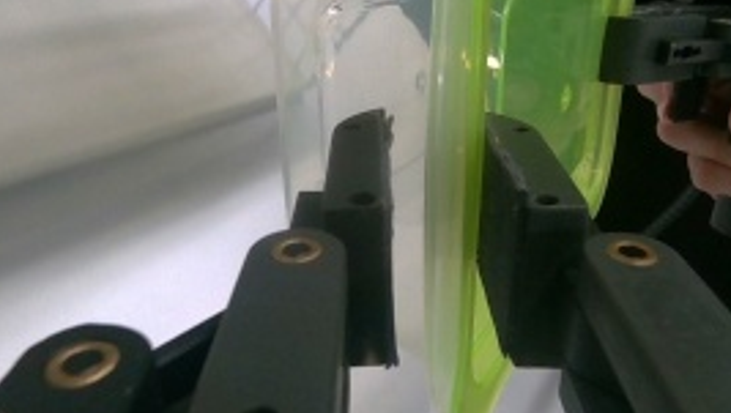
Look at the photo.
Between the spot at pixel (x=590, y=351) and the spot at pixel (x=726, y=138), the one that comes first in depth is the spot at pixel (x=590, y=351).
The spot at pixel (x=302, y=225) lies at roughly 9.1 centimeters from the camera.
From the lens, the spot at pixel (x=461, y=345) is about 11.2 centimeters away.
The range from the camera to the spot at pixel (x=64, y=64) is 31.3 centimeters.
Measured from the camera, the spot at pixel (x=250, y=20) sits behind the spot at pixel (x=121, y=354) by 36.4 centimeters.
